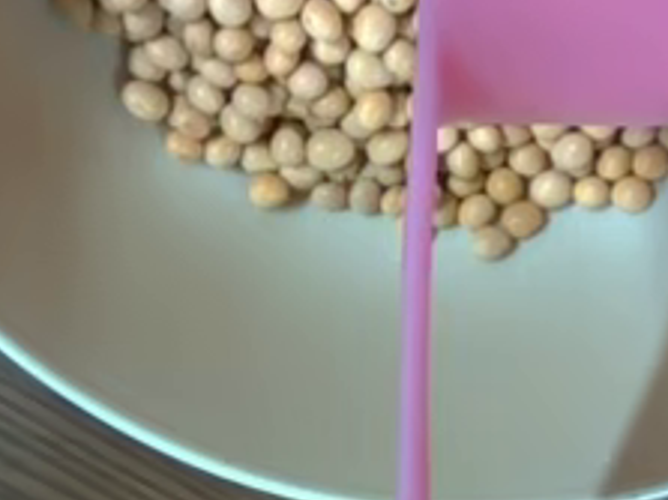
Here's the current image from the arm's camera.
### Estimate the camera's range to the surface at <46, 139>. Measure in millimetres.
156 millimetres

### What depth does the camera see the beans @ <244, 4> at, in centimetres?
15.5 centimetres

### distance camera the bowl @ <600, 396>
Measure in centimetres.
14.0 centimetres

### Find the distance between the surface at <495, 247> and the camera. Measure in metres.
0.172 metres

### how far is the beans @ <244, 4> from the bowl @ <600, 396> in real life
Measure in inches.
3.2 inches

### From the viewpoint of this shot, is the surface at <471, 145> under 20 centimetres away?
yes

